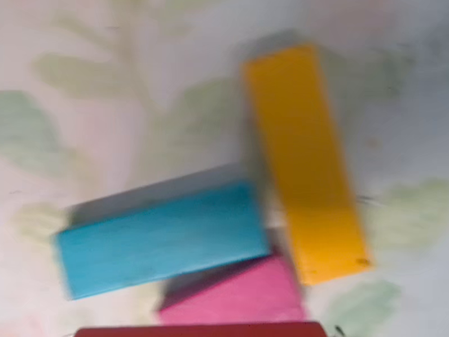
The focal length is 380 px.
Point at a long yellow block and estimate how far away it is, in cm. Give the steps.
Position in the image: (284, 77)
Opposite edges: (271, 174), (342, 155)
Apparent size = sqrt((342 - 271)**2 + (174 - 155)**2) = 73 px
Physical size ~ 2.9 cm
Depth = focal length * physical size / apparent size = 380 * 2.9 / 73 = 15.1 cm
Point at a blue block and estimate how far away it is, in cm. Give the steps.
Position in the image: (197, 232)
Opposite edges: (63, 265), (260, 216)
Apparent size = sqrt((260 - 63)**2 + (265 - 216)**2) = 203 px
Physical size ~ 8.9 cm
Depth = focal length * physical size / apparent size = 380 * 8.9 / 203 = 16.7 cm
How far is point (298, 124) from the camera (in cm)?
15.5
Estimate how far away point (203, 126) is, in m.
0.174
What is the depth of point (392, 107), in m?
0.166
